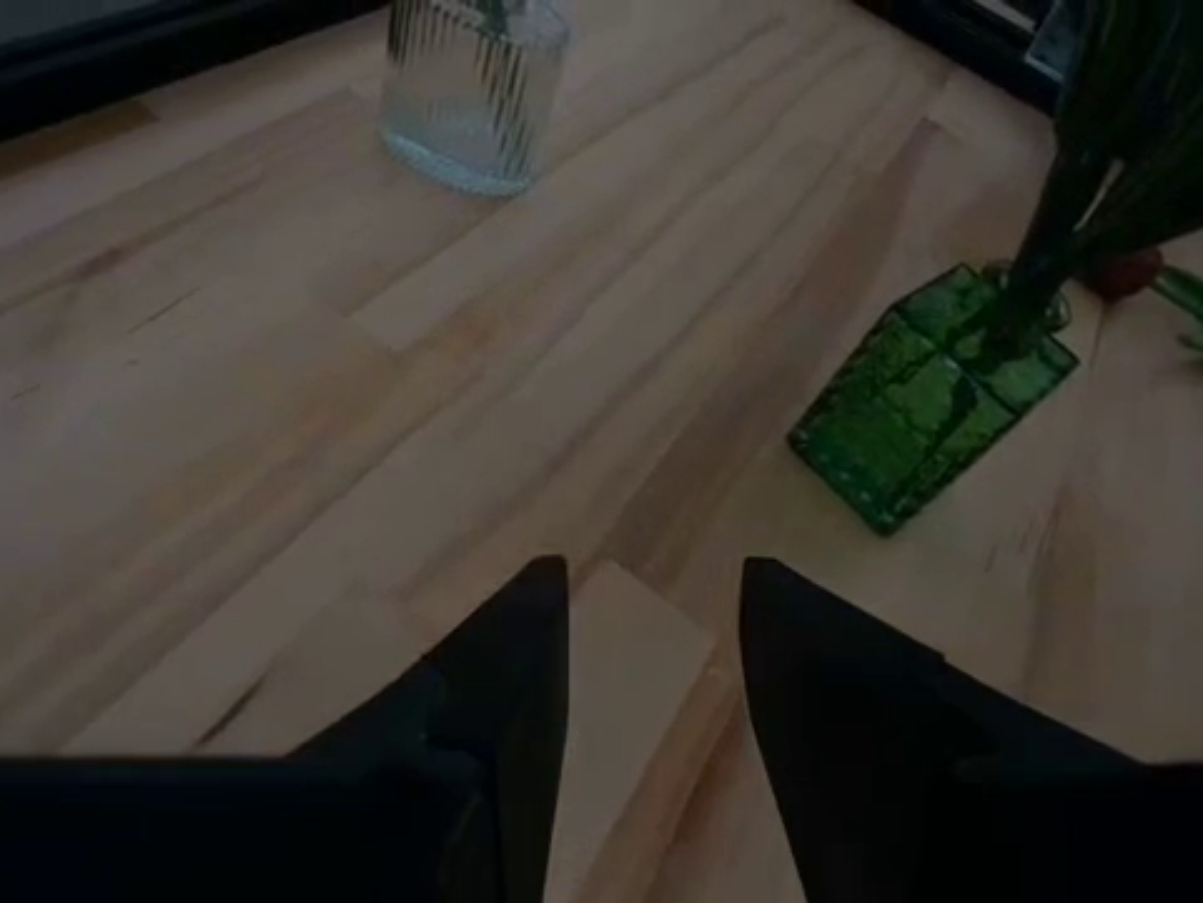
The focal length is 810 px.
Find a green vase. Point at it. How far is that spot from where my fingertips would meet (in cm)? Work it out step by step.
Where the fingertips would meet: at (662, 601), depth ≈ 11.0 cm
Green vase: at (918, 405), depth ≈ 26.2 cm
Ahead = object depth - fingertip depth = 26.2 - 11.0 = 15.2 cm
Right of the fingertips ≈ 9.7 cm
Down from the fingertips ≈ -3.7 cm
Total distance = √(ahead² + right² + down²) = √(15.2² + 9.7² + (-3.7)²) = 18.4 cm
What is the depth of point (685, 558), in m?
0.260
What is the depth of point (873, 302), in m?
0.376
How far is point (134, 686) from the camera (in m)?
0.192
